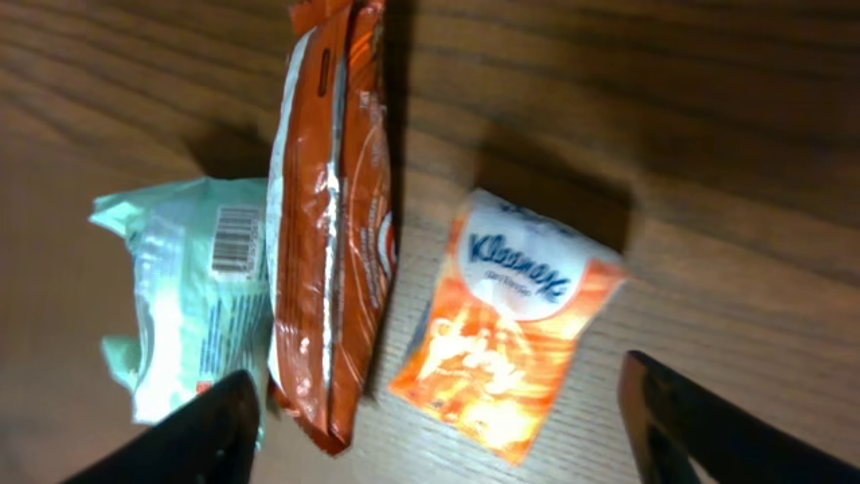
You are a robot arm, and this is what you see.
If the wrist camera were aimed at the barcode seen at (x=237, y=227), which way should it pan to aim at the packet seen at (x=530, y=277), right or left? Right.
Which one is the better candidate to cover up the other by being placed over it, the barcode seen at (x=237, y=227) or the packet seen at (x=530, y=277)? The packet.
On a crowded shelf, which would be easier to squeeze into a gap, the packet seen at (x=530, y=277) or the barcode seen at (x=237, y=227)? The barcode.
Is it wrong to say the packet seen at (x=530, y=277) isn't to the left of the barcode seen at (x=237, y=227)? No.
